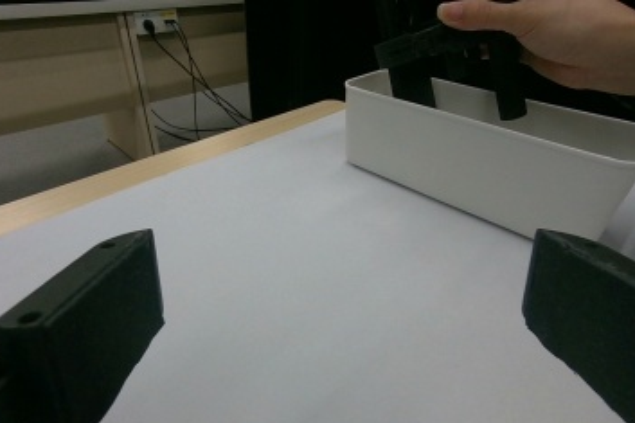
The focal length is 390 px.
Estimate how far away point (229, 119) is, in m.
2.297
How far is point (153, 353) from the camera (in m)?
0.248
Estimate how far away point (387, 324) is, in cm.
27.3
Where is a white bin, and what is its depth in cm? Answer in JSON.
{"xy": [536, 171], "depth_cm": 31.9}
